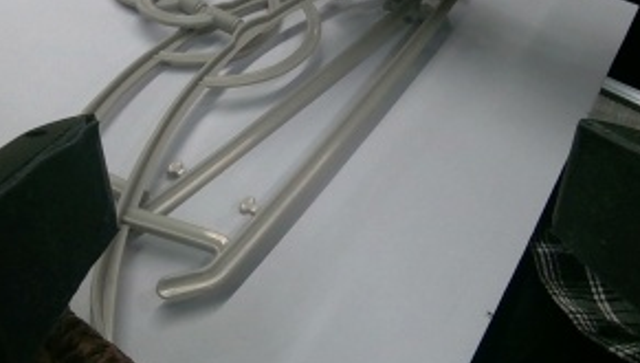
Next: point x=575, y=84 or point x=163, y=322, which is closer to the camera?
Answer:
Point x=163, y=322
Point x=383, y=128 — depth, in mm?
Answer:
311 millimetres
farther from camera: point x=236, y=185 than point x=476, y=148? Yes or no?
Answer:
No
